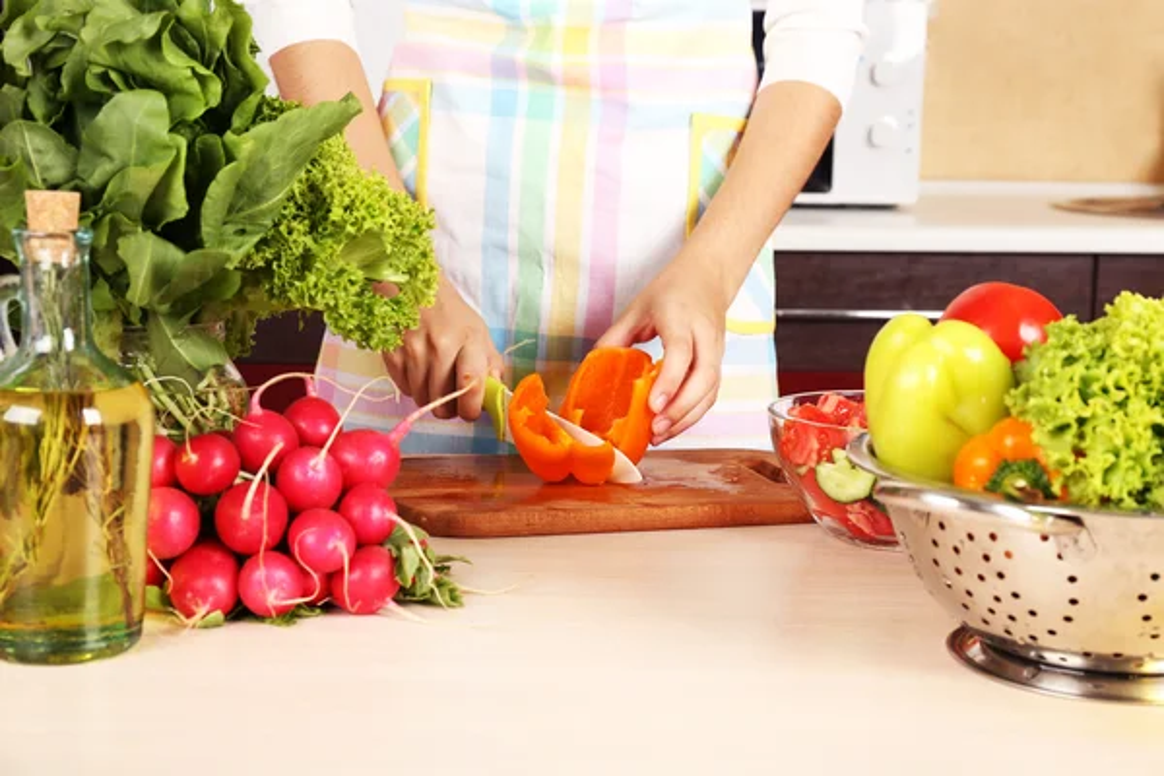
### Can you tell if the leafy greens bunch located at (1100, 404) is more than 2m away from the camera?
no

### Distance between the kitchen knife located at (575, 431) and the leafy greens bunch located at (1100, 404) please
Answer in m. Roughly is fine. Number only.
0.6

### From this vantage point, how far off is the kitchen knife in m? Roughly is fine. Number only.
1.9

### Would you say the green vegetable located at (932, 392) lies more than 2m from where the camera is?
no

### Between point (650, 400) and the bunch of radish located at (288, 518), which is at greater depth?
point (650, 400)

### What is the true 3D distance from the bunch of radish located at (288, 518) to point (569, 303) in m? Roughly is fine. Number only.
0.8

